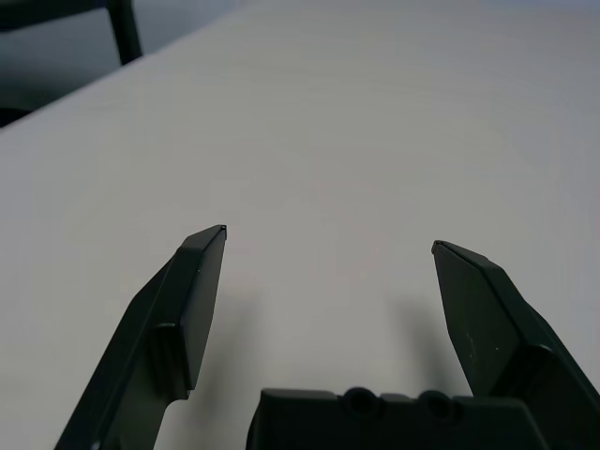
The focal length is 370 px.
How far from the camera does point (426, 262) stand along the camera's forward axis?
9.06 inches

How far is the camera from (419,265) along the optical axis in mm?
227
